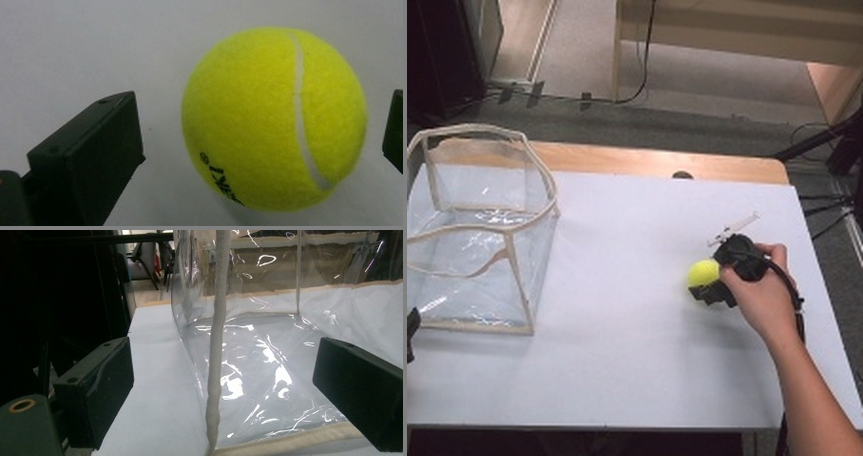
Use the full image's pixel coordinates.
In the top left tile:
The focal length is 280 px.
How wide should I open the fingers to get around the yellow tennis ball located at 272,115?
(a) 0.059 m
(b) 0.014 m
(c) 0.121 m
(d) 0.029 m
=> a
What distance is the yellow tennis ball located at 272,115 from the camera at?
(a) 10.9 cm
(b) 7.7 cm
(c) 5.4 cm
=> b
